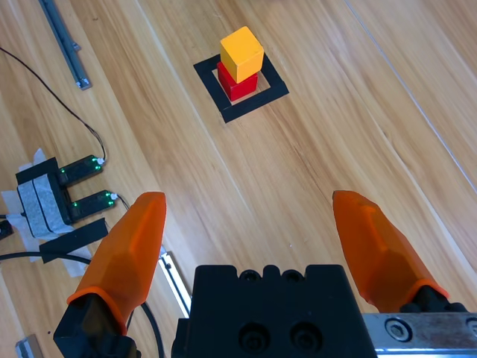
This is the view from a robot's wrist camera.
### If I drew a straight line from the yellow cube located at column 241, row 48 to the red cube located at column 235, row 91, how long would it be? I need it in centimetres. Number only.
6.4

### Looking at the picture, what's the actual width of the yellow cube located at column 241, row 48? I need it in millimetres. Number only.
50

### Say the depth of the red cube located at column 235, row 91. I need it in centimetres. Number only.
39.2

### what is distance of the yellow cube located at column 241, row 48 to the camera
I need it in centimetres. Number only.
33.8

